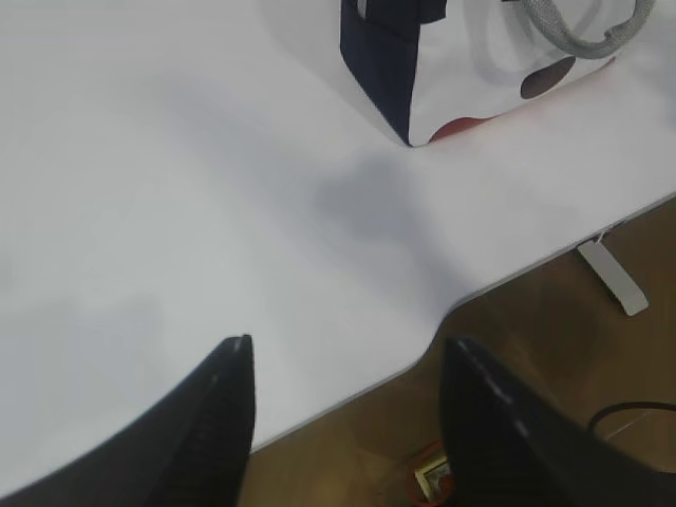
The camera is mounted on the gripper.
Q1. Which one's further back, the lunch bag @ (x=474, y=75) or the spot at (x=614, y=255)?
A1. The spot at (x=614, y=255).

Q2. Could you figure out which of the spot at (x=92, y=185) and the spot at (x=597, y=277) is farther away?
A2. The spot at (x=597, y=277).

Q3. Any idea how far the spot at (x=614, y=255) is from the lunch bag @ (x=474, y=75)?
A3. 1116 mm.

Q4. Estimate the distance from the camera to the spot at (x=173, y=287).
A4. 406 mm.

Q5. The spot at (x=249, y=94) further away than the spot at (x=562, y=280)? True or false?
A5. False.

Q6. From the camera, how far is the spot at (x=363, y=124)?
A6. 488 mm.

